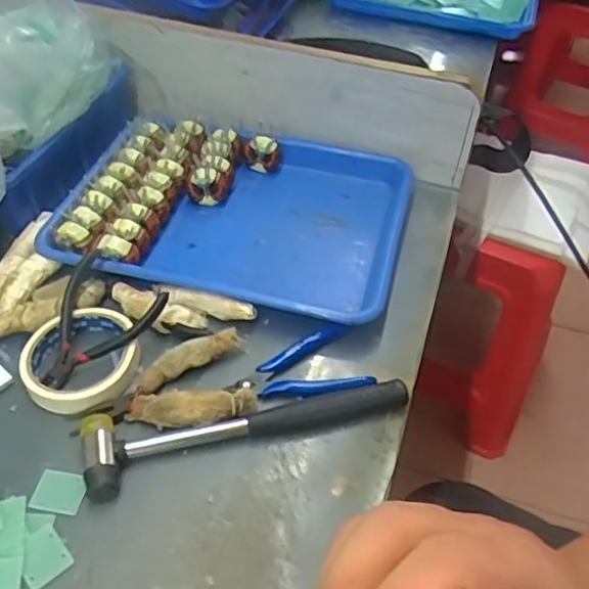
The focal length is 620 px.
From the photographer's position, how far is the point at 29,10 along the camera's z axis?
2.185ft

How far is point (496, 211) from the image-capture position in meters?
1.032

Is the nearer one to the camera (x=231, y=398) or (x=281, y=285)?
(x=231, y=398)

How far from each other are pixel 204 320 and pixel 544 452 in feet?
3.892

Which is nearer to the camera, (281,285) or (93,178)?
(281,285)

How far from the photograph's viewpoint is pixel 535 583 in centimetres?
21.9

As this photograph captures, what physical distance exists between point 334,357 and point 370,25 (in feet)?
2.153

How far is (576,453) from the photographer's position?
57.61 inches

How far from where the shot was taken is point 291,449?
47.7 cm

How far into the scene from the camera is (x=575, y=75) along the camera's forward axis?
2157mm

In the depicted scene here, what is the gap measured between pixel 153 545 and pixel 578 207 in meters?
0.921

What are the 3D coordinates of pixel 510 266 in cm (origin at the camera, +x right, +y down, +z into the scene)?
(35.9, -4.7, 103.6)

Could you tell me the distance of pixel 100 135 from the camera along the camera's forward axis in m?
0.728

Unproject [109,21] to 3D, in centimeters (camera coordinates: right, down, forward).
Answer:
(-20.3, -30.0, 68.8)

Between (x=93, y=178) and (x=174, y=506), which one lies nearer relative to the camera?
(x=174, y=506)

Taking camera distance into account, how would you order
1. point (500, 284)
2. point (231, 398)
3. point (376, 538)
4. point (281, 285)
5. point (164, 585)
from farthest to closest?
point (500, 284) → point (281, 285) → point (231, 398) → point (164, 585) → point (376, 538)

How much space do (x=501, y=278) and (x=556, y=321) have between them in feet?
2.017

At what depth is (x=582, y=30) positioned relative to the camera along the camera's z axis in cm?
193.7

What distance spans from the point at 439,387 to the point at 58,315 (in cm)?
85.2

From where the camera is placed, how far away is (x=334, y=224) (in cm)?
64.9

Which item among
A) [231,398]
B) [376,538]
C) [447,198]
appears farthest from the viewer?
[447,198]

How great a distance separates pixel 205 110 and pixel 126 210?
204 millimetres

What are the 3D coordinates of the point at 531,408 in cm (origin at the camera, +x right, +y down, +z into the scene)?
(57.3, 27.6, 151.1)
